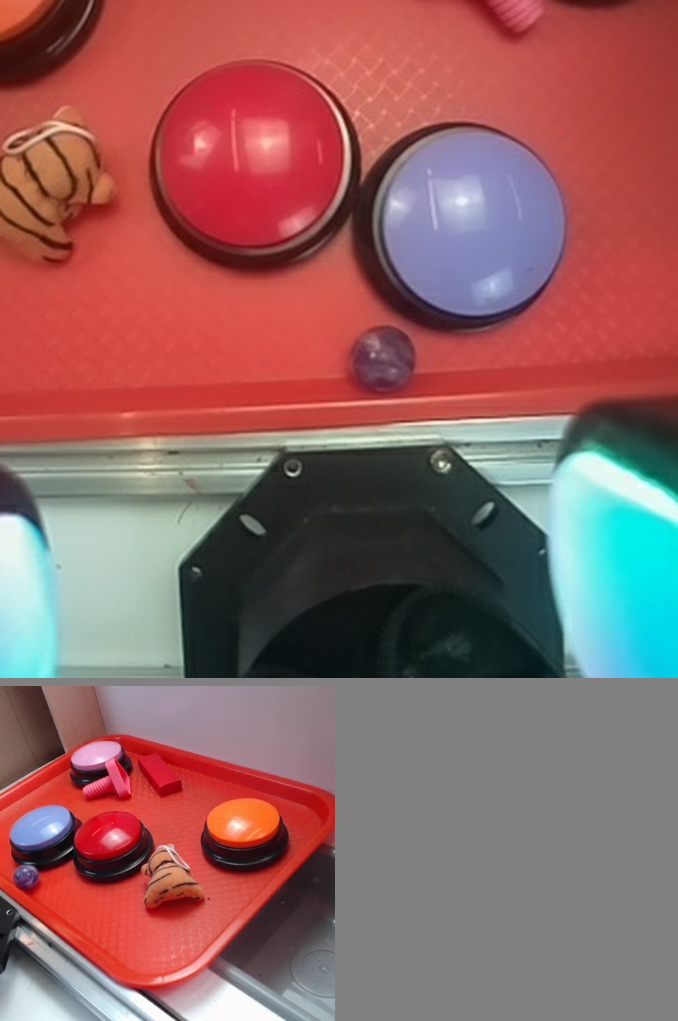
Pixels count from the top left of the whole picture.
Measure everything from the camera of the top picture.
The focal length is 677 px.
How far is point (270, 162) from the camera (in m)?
0.26
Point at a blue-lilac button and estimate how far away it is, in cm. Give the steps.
Pixel: (464, 217)
Endpoints: (411, 313), (518, 141)
Apparent span = √((518 - 411)² + (313 - 141)²) = 203 px
True span ≈ 8.0 cm
Depth = focal length · true span / apparent span = 677 · 8.0 / 203 = 26.7 cm
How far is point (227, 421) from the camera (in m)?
0.28
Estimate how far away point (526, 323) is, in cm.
29.4
